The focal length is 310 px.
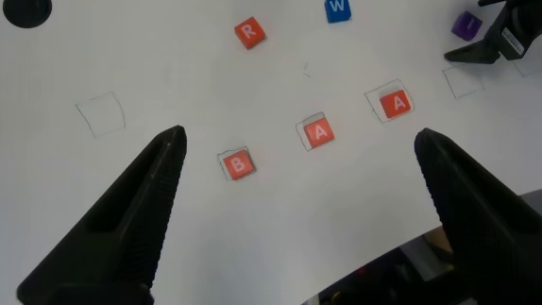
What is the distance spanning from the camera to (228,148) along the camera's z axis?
0.399 metres

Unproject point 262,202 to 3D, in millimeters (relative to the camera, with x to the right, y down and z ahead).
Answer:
(-10, 65, 396)

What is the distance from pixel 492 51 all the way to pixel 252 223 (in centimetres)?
36.7

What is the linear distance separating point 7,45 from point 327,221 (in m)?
0.471

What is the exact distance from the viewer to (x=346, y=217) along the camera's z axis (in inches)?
15.86

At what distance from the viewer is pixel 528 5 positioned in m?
0.334

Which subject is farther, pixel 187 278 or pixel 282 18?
pixel 282 18

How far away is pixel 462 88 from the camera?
0.431 meters

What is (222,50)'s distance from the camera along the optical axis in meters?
0.409

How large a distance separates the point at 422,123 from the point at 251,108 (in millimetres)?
239

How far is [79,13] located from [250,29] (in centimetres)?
22.7

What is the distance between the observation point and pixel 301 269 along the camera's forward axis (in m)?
0.393

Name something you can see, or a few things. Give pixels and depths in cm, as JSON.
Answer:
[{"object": "purple block", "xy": [466, 25], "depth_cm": 42.4}, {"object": "white table", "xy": [167, 55], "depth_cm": 40.3}, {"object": "blocks", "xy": [319, 131], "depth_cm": 39.7}]

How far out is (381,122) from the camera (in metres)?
0.417

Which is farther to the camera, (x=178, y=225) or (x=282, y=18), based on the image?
(x=282, y=18)

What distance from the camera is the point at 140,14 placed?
0.405 m

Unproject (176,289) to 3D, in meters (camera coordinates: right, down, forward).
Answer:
(-0.117, 0.170, 0.379)
